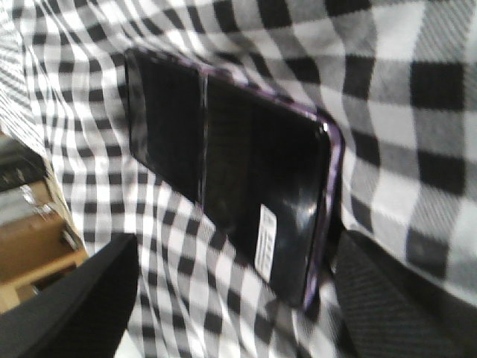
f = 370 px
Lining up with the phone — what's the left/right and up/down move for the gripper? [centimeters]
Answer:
Jog 0.5 cm to the right and 2.5 cm up.
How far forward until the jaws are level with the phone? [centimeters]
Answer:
Close to 3.0 cm.
